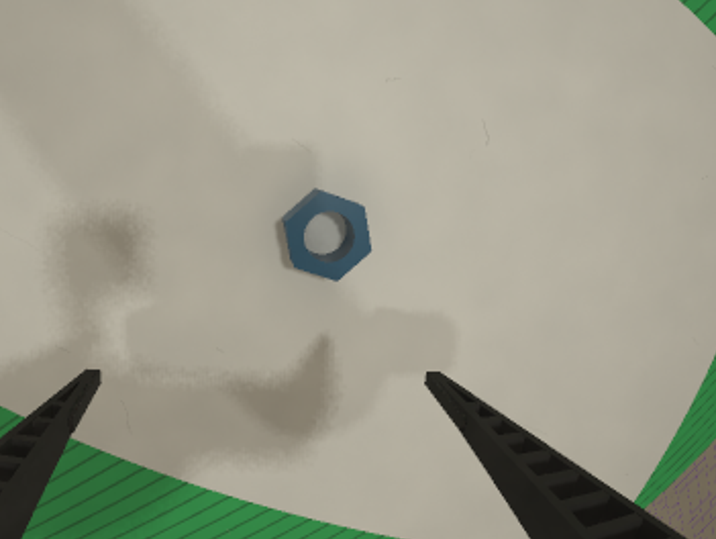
The nut seen at [347, 248] is how far from the camera? Answer: roughly 9.9 in
How much is the distance from the nut seen at [347, 248] to the surface at [674, 260]? Answer: roughly 9.6 in
Along the viewing direction, how far away is the surface at [421, 433]? Answer: roughly 12.0 in
From this vantage point, how far off is the surface at [325, 156]? Answer: roughly 10.0 in
i need the depth for the surface at [674, 260] Answer: roughly 12.8 in
What's the depth of the surface at [517, 327] in this frame? Answer: roughly 11.9 in
What's the range from the camera to the surface at [15, 399]? Answer: roughly 9.6 in
Order the surface at [355, 454] and the surface at [692, 515] by distance to the camera: which is closest? Answer: the surface at [355, 454]
